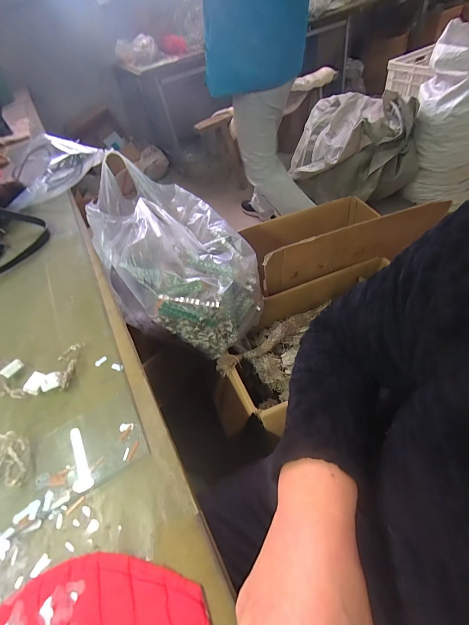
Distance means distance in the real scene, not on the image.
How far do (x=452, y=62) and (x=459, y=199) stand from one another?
628 mm

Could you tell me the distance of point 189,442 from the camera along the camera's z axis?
0.55m

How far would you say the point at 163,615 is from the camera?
26.2 cm

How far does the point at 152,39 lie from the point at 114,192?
74.98 inches

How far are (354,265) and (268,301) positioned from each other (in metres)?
0.24

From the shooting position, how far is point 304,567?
0.592ft

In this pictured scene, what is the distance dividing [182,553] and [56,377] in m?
0.28

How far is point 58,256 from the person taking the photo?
0.63m

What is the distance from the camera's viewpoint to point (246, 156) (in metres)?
1.30

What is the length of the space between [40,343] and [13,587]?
0.30 m

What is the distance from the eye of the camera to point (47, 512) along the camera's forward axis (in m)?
0.33

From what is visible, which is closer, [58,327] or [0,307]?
[58,327]

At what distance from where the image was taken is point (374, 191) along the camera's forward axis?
1426 mm

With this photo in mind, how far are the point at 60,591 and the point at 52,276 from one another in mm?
498

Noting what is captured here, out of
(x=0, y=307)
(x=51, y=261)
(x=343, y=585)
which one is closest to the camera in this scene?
(x=343, y=585)

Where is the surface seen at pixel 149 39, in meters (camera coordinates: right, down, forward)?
(-0.560, -1.801, 1.867)

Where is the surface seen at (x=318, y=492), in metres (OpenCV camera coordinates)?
(0.060, 0.127, 0.208)

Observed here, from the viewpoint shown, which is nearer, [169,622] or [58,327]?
[169,622]

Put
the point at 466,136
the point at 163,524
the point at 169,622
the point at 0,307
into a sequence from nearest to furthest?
the point at 169,622
the point at 163,524
the point at 0,307
the point at 466,136

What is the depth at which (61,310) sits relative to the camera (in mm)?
531

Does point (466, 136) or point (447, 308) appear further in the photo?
point (466, 136)

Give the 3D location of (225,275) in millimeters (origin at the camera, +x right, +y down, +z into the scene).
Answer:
(-17, -77, 597)

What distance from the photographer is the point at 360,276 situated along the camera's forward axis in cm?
74.7
